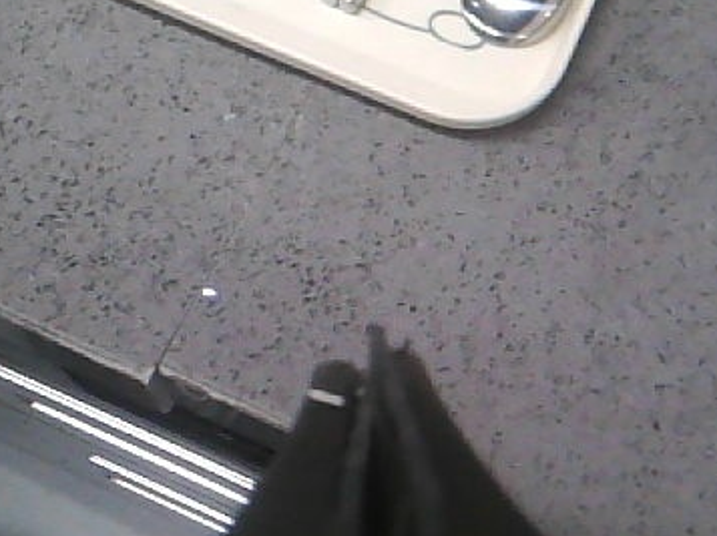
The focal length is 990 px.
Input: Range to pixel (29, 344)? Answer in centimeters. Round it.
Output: 31cm
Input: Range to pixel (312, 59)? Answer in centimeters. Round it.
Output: 32cm
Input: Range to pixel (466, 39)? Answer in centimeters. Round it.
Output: 33cm
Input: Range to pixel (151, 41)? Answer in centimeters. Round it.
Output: 33cm
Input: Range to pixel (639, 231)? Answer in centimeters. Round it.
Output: 31cm
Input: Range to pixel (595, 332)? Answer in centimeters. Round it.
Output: 30cm
